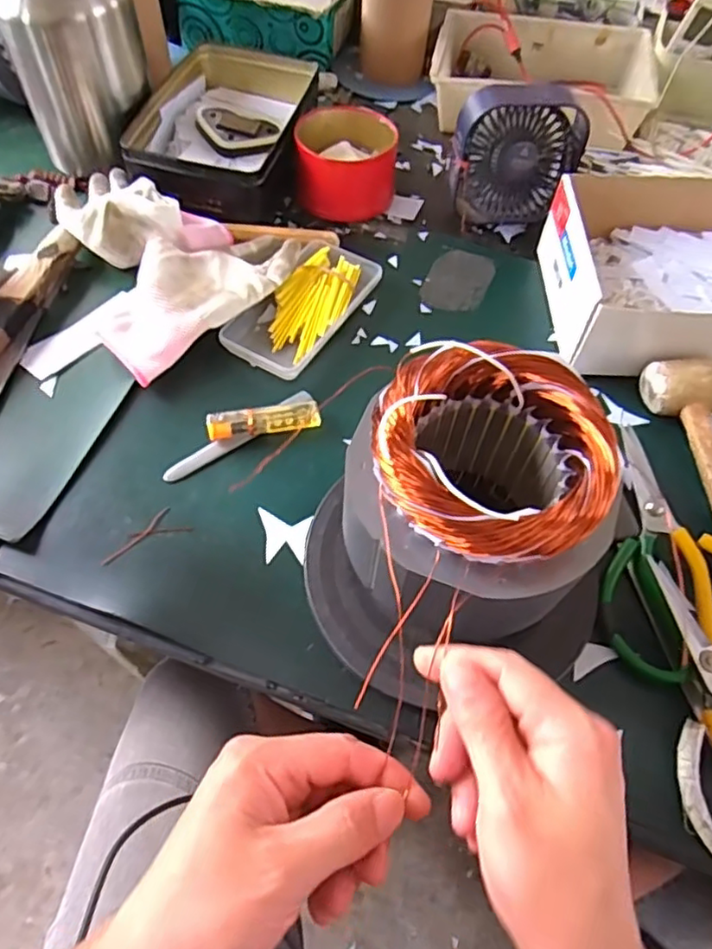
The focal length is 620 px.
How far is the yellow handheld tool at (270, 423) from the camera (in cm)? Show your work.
Edges: (206, 429), (320, 413)
True size across the view ≈ 9.0 cm
Size in pixels = √((320 − 206)² + (429 − 413)²) = 115 px
Depth = focal length × true size / size in pixels = 620 × 9.0 / 115 = 48.5 cm
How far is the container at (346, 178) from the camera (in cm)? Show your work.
Edges: (347, 105), (347, 224)
True size across the view ≈ 12.2 cm
Size in pixels = 224 − 105 = 119 px
Depth = focal length × true size / size in pixels = 620 × 12.2 / 119 = 63.6 cm
